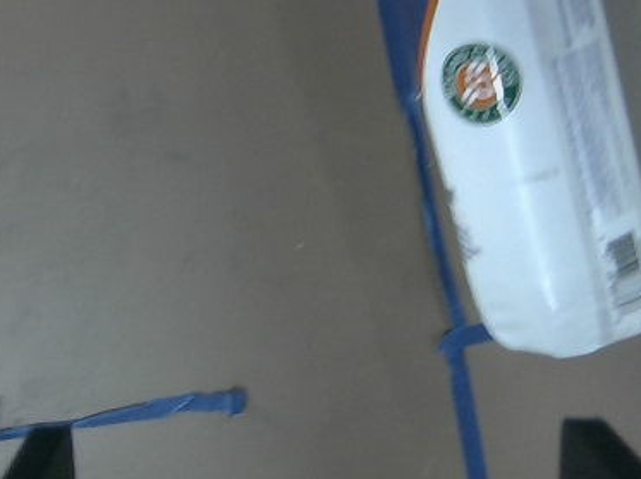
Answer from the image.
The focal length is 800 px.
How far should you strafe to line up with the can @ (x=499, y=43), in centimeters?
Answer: Right: 7.7 centimeters.
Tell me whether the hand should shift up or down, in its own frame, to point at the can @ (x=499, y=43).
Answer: Up.
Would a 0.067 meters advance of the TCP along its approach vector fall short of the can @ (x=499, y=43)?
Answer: Yes.
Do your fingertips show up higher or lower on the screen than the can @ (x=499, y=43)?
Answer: Lower.
